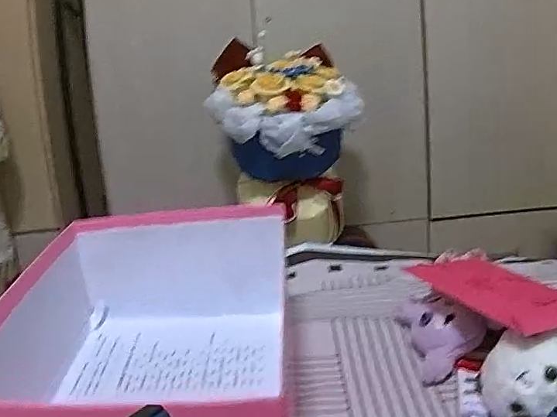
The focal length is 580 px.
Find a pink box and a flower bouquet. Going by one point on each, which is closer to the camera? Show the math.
Pink box: pixel (167, 306), depth ≈ 52.5 cm
Flower bouquet: pixel (283, 114), depth ≈ 88.6 cm
Depths: 52.5 < 88.6
Closer: pink box
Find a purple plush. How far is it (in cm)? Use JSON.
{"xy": [447, 331], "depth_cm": 45.8}
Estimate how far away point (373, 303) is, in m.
0.58
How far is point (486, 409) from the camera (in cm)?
39.0
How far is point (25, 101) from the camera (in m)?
1.14
